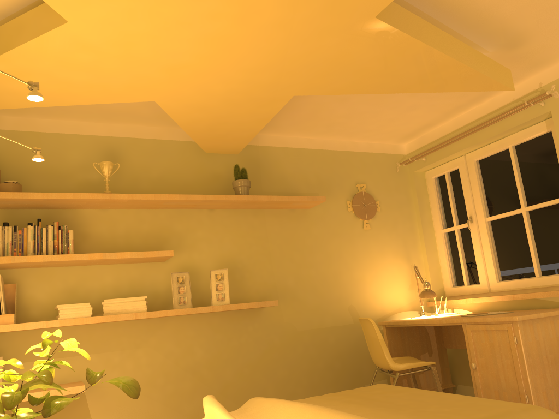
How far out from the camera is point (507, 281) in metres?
3.94

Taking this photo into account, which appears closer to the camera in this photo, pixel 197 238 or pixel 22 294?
pixel 22 294

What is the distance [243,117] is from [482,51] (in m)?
1.60

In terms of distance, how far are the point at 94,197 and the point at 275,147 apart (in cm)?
164

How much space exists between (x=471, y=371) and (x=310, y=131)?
7.44ft

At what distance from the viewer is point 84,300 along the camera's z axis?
3.30m

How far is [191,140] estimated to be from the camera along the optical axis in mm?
3909

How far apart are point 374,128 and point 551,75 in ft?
4.64

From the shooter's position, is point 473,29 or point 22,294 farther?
point 22,294

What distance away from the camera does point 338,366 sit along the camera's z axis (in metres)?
4.00

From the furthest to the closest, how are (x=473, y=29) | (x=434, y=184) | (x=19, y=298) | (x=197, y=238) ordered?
(x=434, y=184) → (x=197, y=238) → (x=19, y=298) → (x=473, y=29)

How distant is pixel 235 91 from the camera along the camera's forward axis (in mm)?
2798

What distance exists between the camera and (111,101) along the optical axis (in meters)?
2.76

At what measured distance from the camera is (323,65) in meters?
2.59

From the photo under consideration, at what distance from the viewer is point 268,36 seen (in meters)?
2.27

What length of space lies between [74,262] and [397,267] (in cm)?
278

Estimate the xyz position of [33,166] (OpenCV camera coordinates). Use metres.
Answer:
(-1.71, -0.30, 3.36)

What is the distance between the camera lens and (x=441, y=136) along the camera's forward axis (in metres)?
4.43

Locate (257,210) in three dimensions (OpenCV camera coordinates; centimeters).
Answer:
(-18, 1, 402)

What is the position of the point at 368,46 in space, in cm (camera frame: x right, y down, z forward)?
(45, -83, 245)

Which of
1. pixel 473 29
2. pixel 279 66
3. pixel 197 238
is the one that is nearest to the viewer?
pixel 279 66

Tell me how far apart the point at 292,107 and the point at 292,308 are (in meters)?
1.61

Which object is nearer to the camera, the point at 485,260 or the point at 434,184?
the point at 485,260
